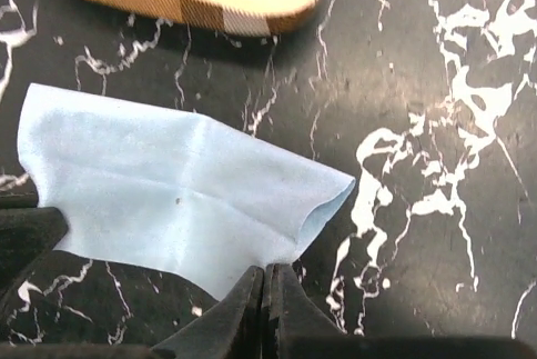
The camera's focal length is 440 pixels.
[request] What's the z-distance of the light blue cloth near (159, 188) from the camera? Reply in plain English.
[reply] Somewhere near 172 millimeters.
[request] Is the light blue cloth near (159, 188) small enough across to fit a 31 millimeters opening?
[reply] No
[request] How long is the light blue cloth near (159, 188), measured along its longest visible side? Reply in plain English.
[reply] Approximately 105 millimeters.
